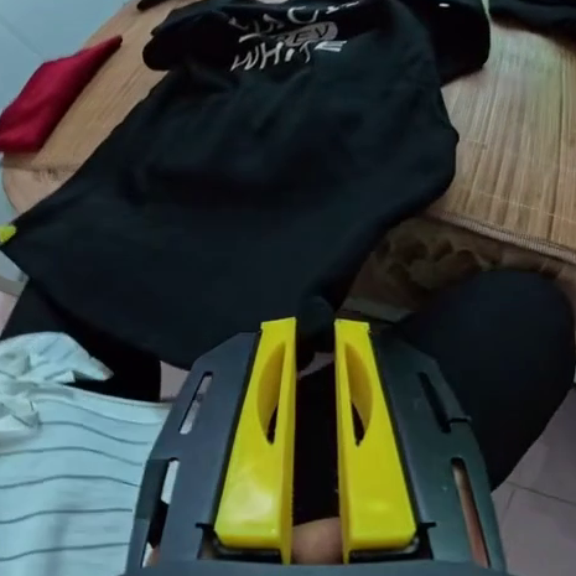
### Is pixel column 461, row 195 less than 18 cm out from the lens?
nope

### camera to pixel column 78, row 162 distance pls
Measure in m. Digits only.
0.679

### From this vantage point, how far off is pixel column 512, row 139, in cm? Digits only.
35.9

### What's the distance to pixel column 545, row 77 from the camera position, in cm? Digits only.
38.1

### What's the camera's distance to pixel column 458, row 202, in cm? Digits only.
34.9

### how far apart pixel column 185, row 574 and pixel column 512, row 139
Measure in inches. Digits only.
19.3

